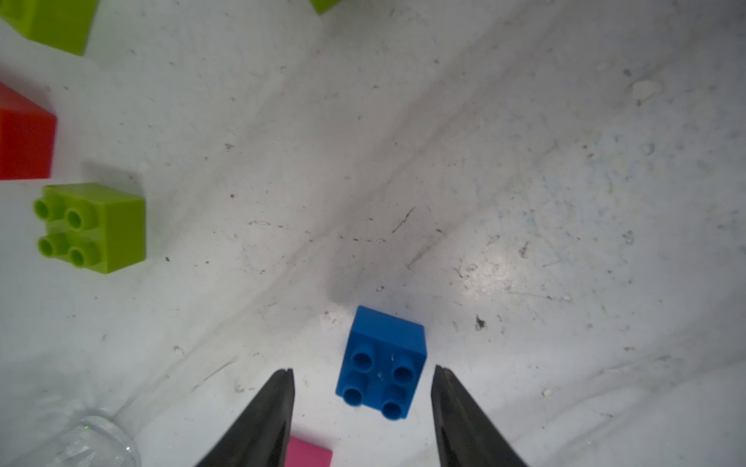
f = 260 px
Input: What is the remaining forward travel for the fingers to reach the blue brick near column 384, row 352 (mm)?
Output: 12 millimeters.
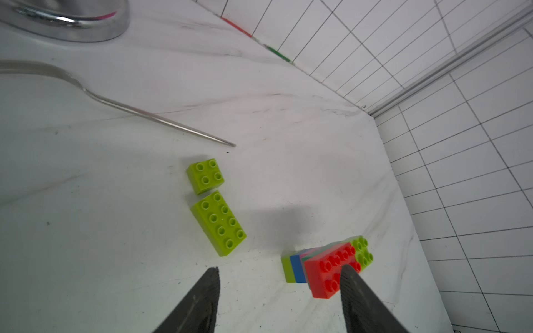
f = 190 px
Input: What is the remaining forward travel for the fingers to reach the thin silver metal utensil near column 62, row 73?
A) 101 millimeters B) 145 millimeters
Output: B) 145 millimeters
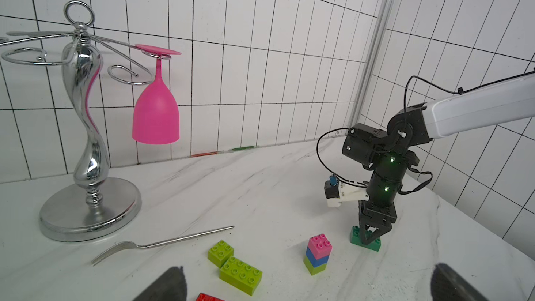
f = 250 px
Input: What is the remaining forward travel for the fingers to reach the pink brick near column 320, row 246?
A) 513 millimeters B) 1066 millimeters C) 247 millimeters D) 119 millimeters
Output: C) 247 millimeters
